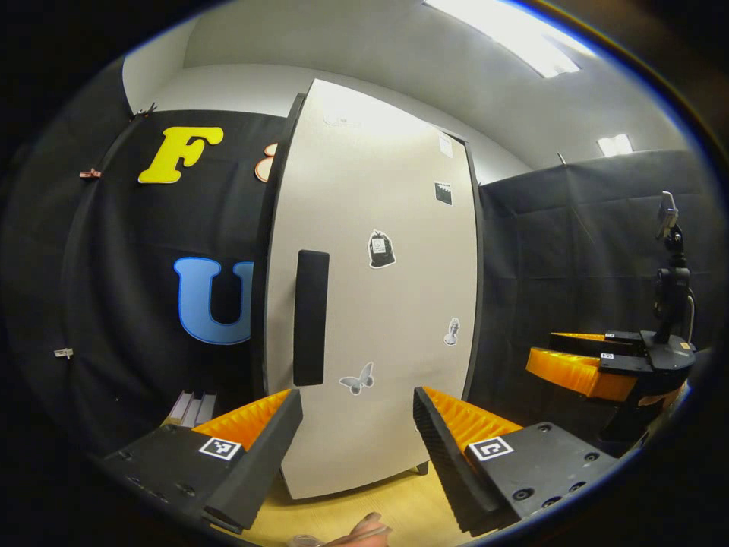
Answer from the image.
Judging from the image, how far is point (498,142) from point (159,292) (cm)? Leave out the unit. 299.2
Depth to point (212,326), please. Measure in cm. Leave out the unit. 62.3
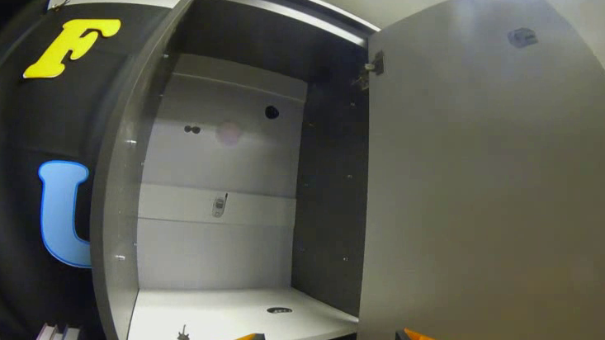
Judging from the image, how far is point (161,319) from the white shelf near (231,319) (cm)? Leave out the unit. 11.6
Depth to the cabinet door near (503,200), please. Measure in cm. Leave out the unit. 21.4
